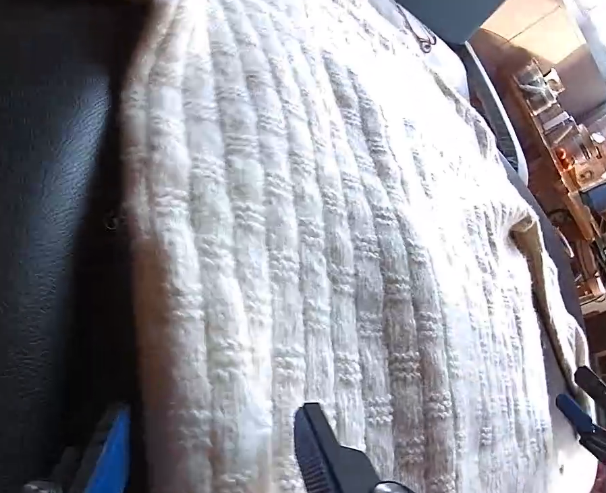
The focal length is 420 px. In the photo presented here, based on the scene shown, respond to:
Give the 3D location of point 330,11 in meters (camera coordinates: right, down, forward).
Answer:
(0.035, -0.210, 0.332)

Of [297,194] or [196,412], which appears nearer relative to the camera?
[196,412]

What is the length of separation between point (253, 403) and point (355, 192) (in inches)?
5.18

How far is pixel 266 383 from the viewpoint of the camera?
0.14 metres

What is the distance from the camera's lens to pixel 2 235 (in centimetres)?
11.1

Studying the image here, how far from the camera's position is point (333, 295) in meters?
0.18

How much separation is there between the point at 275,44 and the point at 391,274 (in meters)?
0.16

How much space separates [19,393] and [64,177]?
0.08 meters

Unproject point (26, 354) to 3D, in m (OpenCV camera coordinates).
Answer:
(-0.083, 0.032, 0.103)

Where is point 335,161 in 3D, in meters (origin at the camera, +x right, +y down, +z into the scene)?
(0.019, -0.046, 0.226)

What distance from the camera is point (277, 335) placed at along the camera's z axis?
0.15m

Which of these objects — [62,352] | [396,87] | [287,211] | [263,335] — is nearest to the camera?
[62,352]

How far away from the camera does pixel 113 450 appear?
8.4 centimetres

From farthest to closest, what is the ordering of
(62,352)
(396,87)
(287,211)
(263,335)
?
(396,87) > (287,211) > (263,335) > (62,352)

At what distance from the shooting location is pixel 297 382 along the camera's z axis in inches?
5.97

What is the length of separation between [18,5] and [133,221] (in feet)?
0.47

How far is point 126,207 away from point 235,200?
45 mm

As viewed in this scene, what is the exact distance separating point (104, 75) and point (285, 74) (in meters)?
0.11

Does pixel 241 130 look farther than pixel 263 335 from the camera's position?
Yes

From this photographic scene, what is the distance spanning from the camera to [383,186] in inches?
9.75

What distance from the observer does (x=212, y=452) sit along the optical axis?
0.11 metres

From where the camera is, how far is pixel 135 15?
0.632ft

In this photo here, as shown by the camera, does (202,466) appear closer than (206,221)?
Yes
